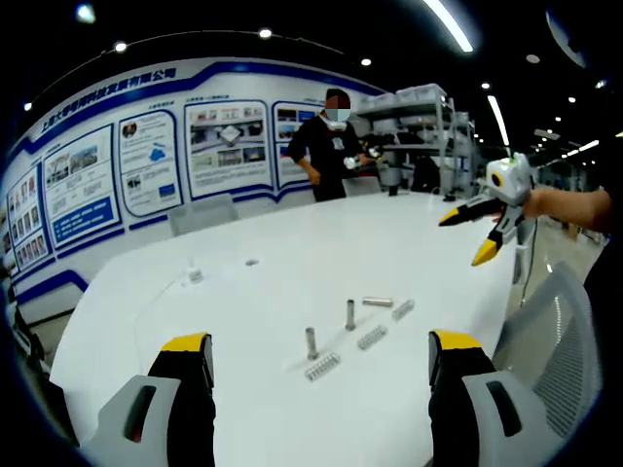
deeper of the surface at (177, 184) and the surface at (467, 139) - the surface at (467, 139)
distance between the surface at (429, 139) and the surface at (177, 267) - 2486 mm
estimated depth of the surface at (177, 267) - 564 mm
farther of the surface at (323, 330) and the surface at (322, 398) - the surface at (323, 330)
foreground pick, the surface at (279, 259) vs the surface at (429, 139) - the surface at (279, 259)
